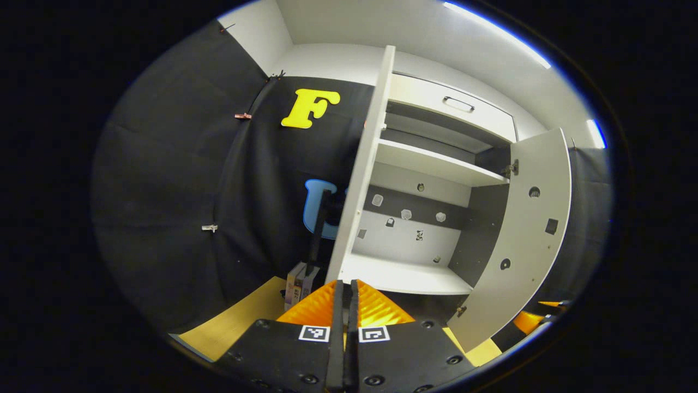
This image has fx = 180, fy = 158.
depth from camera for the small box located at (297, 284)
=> 0.545 metres.
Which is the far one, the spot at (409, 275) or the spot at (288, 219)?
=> The spot at (288, 219).
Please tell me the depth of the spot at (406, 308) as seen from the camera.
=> 0.565 metres.
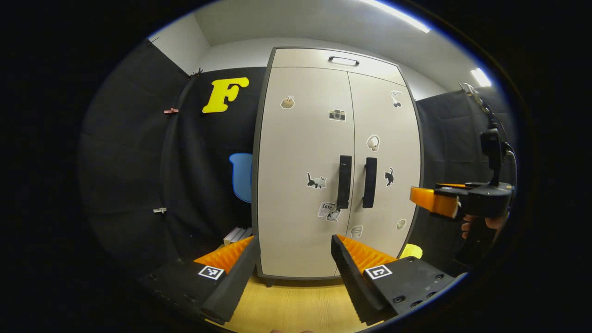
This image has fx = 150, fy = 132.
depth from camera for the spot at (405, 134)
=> 0.373 metres.
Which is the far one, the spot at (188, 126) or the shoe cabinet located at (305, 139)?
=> The spot at (188, 126).
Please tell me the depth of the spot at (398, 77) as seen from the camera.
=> 0.377 metres.
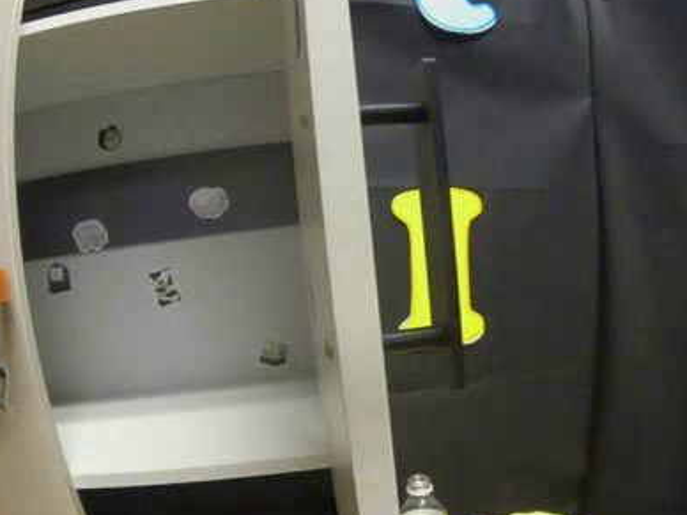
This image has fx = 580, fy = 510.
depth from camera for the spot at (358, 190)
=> 0.186 metres.
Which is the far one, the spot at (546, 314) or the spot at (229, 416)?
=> The spot at (546, 314).
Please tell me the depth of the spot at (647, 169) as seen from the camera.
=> 0.840 metres.
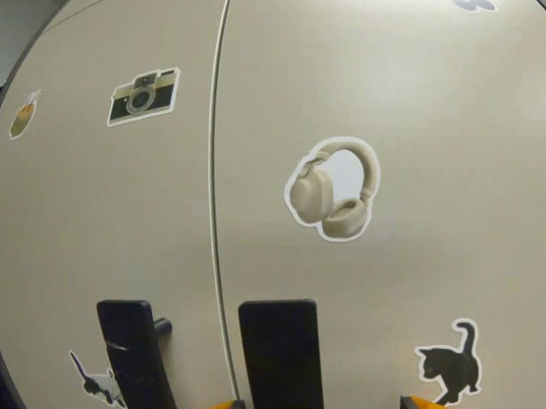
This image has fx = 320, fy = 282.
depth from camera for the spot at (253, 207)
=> 0.155 metres.
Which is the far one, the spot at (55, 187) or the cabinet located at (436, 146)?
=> The spot at (55, 187).
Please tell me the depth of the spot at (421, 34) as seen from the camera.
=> 0.155 metres.
